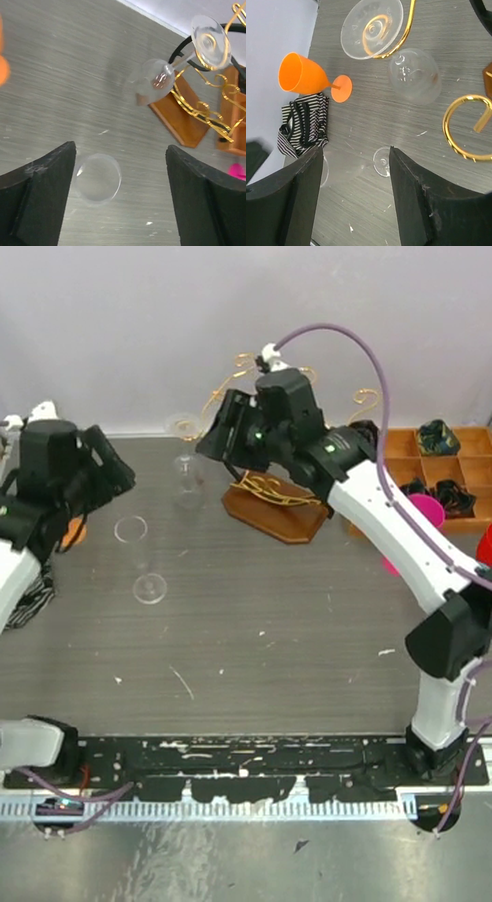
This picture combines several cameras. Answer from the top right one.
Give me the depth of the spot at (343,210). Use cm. 54.0cm
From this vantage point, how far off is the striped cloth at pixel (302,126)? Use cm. 63.2cm
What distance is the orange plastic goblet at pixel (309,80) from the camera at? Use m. 0.443m
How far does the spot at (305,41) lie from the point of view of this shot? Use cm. 72.1cm
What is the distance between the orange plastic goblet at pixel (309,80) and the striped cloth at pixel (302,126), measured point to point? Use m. 0.226m
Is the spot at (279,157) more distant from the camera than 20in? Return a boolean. true
